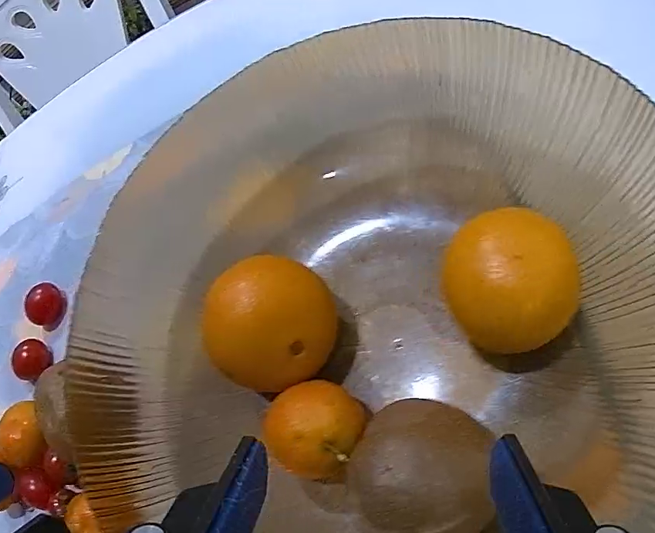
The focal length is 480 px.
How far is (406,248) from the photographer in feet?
0.756

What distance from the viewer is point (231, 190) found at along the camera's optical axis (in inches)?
9.66

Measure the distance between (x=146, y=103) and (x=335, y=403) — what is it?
0.332 m

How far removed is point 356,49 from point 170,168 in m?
0.106

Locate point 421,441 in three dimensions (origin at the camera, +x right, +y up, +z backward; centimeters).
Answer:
(3.0, -5.5, -14.2)

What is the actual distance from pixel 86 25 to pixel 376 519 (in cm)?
76.0

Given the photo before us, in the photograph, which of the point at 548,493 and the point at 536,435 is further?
the point at 536,435

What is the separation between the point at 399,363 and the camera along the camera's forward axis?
20.8 centimetres

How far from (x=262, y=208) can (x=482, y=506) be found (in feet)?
0.599

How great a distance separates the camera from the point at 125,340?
0.693 feet

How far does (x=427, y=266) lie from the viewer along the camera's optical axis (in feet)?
0.732

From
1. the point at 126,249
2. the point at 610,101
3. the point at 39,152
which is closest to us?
the point at 610,101

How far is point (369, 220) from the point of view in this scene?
0.242m

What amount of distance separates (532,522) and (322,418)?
0.359ft

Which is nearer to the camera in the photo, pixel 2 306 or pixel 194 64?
pixel 2 306

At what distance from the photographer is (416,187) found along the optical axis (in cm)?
23.8

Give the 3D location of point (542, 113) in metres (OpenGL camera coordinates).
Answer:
(0.092, 0.070, -0.187)

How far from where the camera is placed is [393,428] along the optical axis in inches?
5.98

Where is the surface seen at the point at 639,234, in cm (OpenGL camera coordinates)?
(12.1, 1.6, -15.8)

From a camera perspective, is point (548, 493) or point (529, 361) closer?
point (548, 493)

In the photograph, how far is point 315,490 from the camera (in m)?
0.193

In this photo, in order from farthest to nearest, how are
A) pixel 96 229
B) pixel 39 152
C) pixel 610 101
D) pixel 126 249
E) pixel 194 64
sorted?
1. pixel 39 152
2. pixel 194 64
3. pixel 96 229
4. pixel 126 249
5. pixel 610 101

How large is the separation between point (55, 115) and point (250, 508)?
0.525 meters
